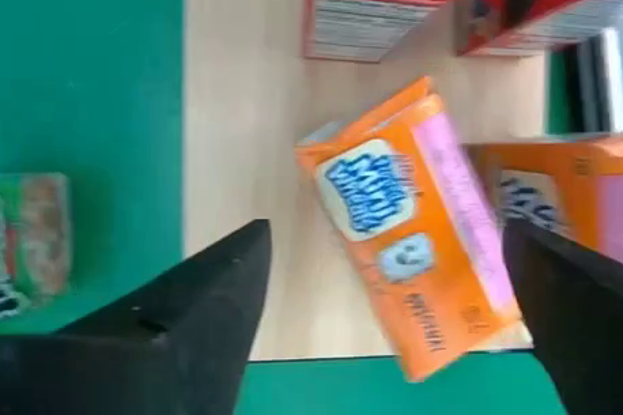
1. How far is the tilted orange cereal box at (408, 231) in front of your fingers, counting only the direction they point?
0.8 cm
